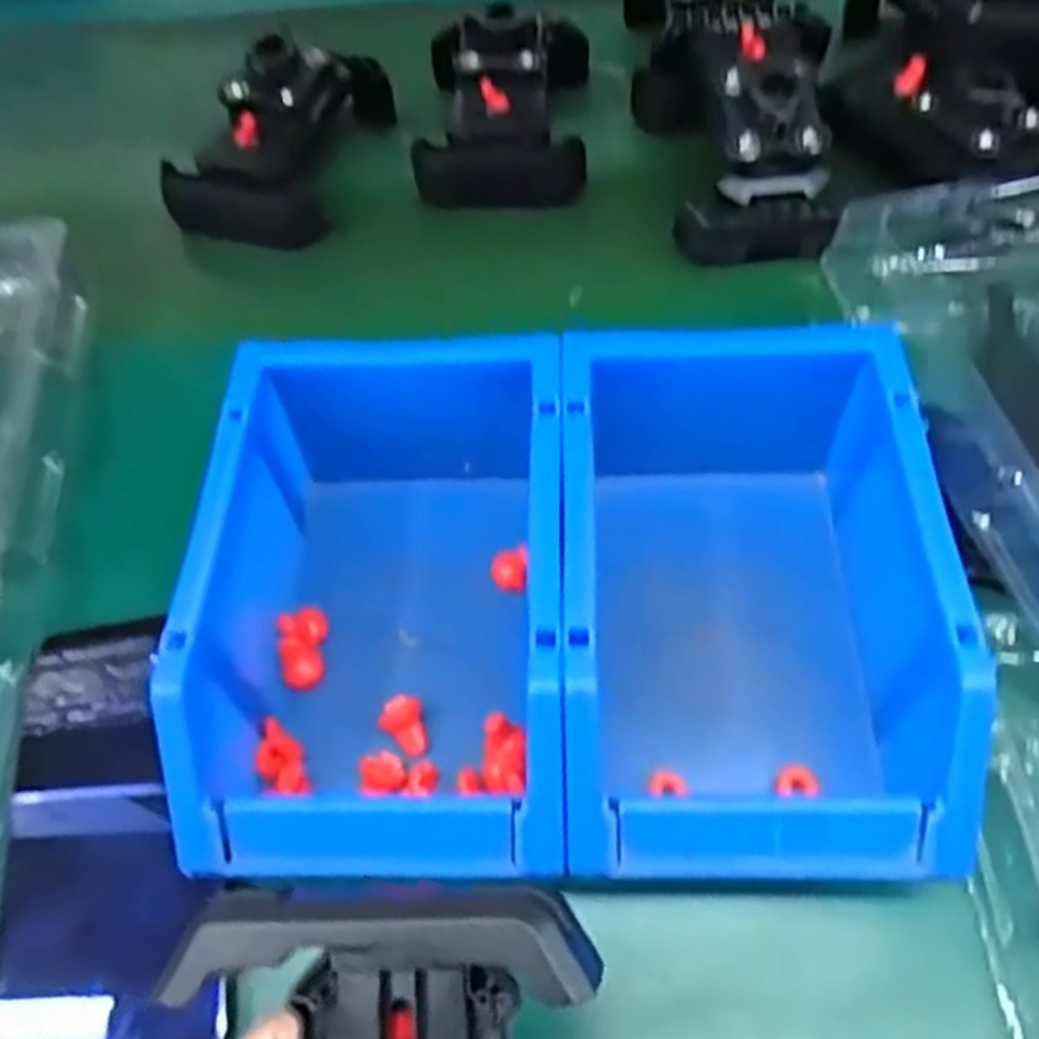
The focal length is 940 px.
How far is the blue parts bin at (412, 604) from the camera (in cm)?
33.6
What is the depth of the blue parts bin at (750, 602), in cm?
32.7
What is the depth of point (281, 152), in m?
0.492
